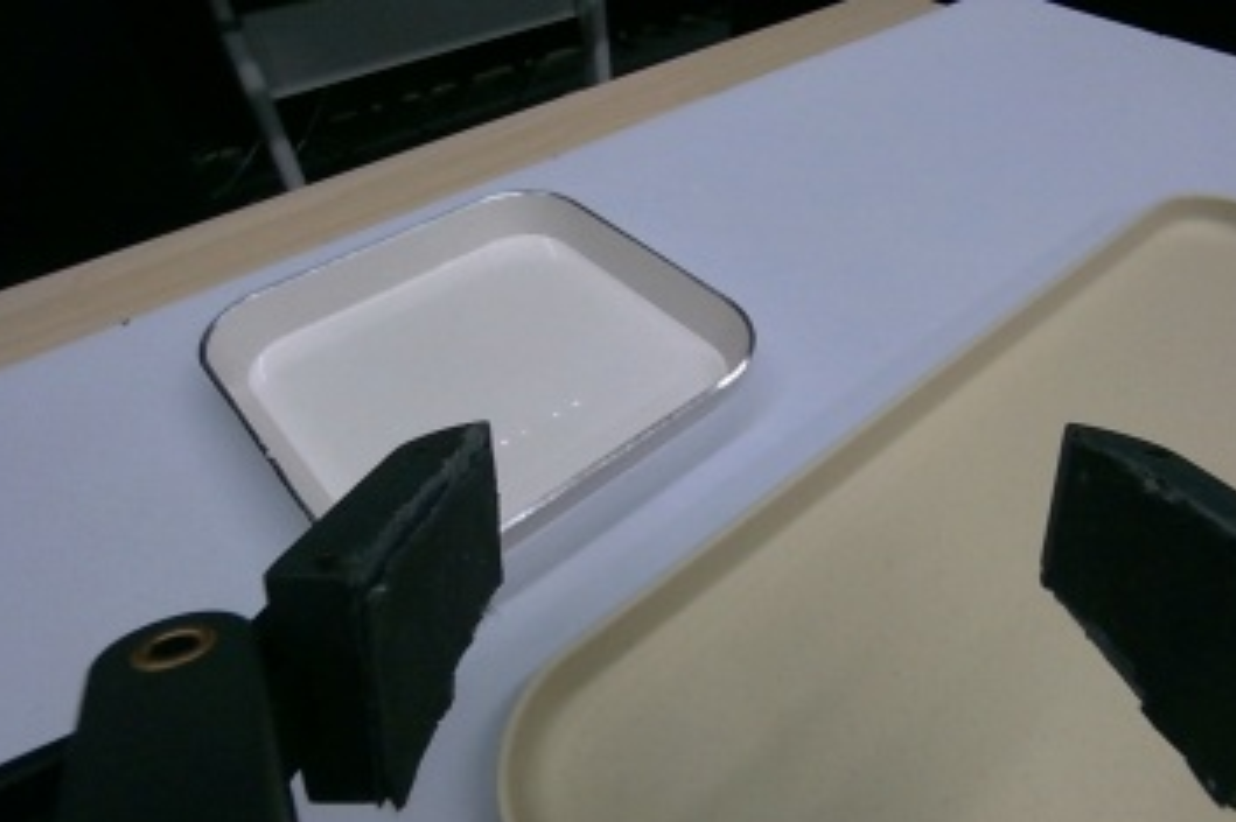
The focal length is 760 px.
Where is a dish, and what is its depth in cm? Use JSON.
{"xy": [477, 351], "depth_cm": 29.6}
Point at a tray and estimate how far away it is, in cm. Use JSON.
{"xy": [1020, 578], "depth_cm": 22.1}
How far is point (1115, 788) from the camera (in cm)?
18.3
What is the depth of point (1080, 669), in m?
0.203
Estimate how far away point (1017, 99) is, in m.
0.440
